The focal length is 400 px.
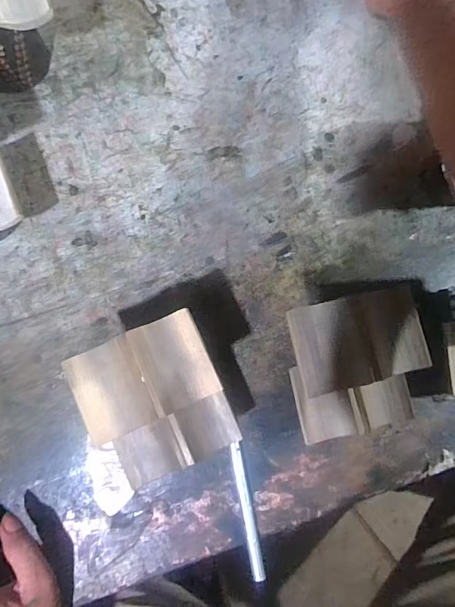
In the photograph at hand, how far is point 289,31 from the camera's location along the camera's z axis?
48.7cm

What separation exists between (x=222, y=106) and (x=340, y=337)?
0.31m

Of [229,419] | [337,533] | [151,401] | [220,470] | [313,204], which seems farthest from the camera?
[337,533]

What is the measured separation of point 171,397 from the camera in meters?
0.32

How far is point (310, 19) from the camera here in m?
0.49

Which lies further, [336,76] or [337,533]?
[337,533]

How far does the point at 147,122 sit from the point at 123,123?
28 millimetres

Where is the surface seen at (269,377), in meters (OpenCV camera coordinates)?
(0.045, 0.080, 0.433)

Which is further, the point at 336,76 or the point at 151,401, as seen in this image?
the point at 336,76

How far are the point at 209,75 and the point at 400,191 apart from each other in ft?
0.86

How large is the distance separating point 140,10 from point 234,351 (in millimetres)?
420

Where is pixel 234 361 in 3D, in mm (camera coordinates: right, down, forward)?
(8, 63, 433)

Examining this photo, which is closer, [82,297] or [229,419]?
[229,419]

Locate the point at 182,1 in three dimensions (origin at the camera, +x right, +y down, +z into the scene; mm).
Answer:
(-54, -364, 483)

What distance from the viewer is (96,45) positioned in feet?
1.55

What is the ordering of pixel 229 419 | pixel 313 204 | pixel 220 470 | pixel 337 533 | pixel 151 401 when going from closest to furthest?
pixel 151 401
pixel 229 419
pixel 220 470
pixel 313 204
pixel 337 533

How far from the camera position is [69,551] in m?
0.39

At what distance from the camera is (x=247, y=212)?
0.46 metres

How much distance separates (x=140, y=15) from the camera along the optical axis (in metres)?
0.48

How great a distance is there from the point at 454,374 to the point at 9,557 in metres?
0.44

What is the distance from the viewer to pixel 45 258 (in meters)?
0.45

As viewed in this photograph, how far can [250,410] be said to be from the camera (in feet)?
1.40

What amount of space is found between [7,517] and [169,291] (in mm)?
260
